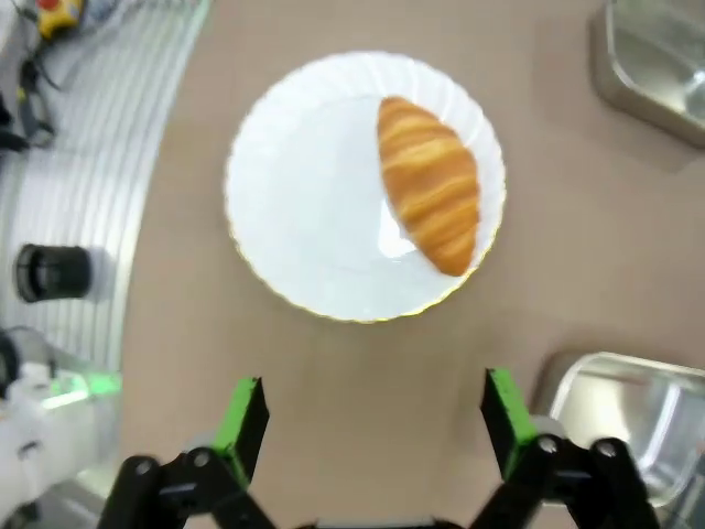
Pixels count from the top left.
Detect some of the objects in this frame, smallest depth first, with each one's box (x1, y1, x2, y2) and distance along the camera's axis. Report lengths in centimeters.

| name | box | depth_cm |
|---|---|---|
| croissant | [377, 97, 479, 277] | 26.4 |
| silver metal tray | [532, 353, 705, 507] | 28.8 |
| white plate | [225, 52, 506, 322] | 31.6 |
| black cylinder | [13, 244, 91, 303] | 43.9 |

